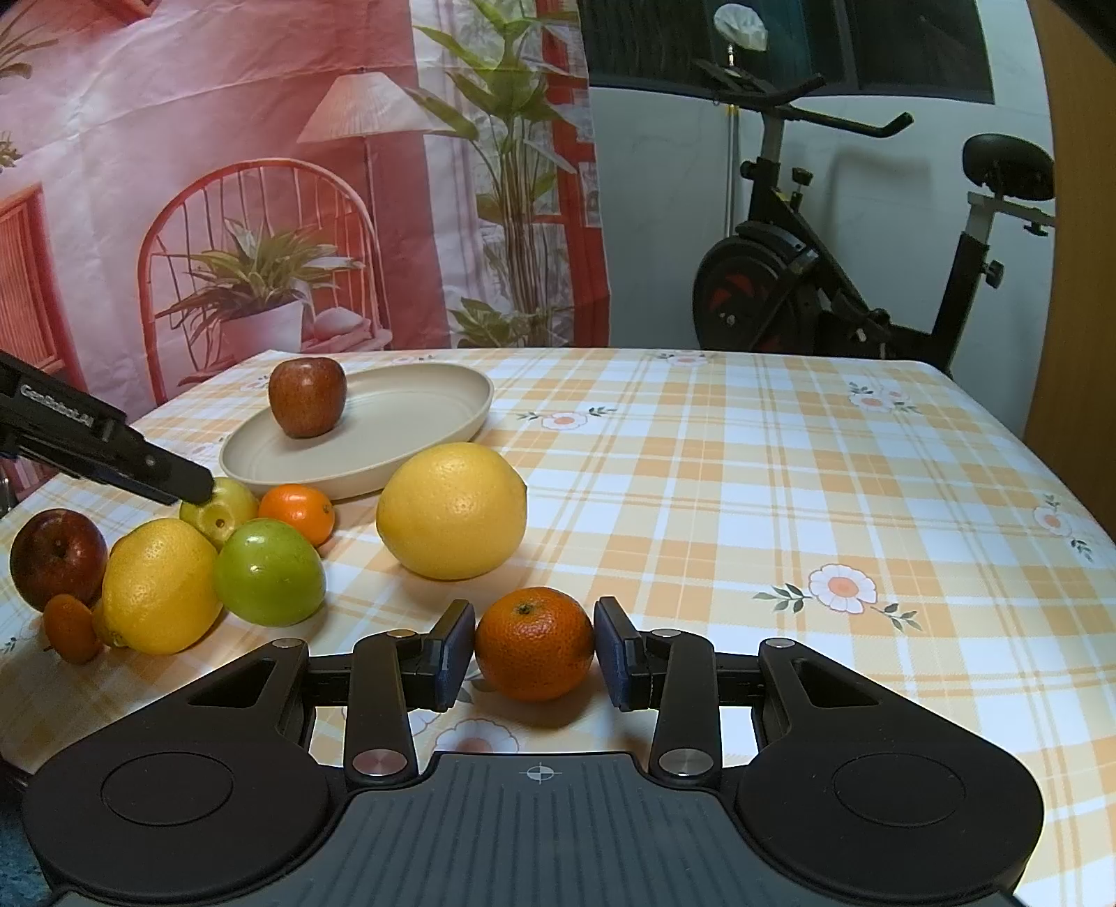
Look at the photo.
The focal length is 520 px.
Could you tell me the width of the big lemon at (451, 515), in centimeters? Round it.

6

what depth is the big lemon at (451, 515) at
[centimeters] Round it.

19

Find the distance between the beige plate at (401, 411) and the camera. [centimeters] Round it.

39

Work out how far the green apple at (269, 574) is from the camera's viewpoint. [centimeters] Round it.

18

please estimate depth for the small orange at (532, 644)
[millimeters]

134

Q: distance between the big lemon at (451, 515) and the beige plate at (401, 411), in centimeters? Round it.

22

